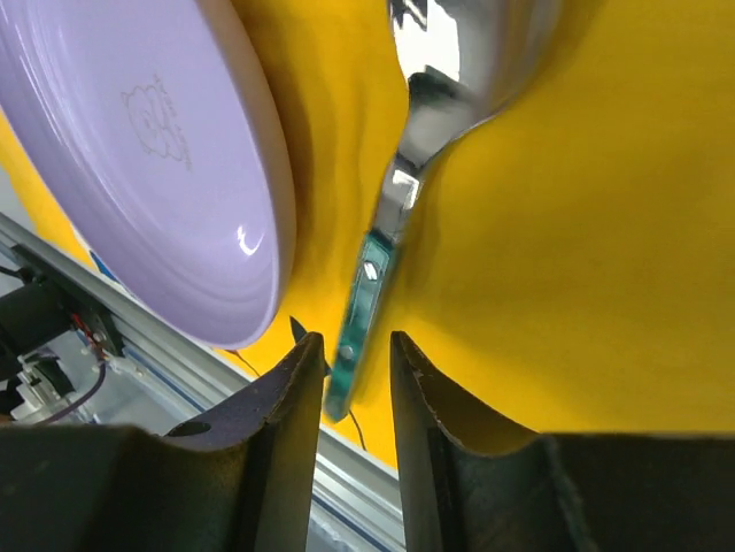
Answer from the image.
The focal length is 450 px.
### Taking the plate at (136, 102) as reference, does the spoon handle at (379, 253) lie to the right or left of it in the picture?
right

### Toward the plate at (136, 102), does the spoon handle at (379, 253) need to move up or down in the image?
up

### Moving forward 50 millimeters, would the gripper's fingertips go farther than the plate at (136, 102)?
no

